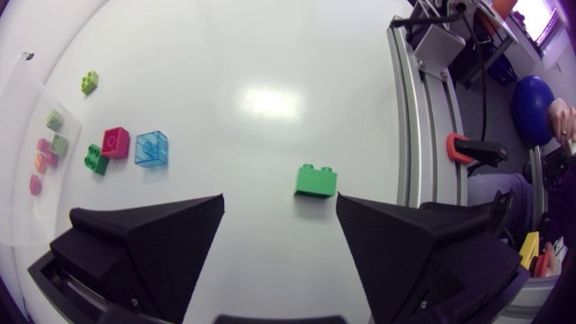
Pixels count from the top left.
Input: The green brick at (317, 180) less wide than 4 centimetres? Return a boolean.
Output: true
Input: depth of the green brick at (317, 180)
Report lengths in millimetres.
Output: about 159 millimetres
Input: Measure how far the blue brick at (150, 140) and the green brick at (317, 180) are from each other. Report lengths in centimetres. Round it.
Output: about 17 centimetres
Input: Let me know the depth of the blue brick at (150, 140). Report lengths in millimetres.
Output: about 182 millimetres
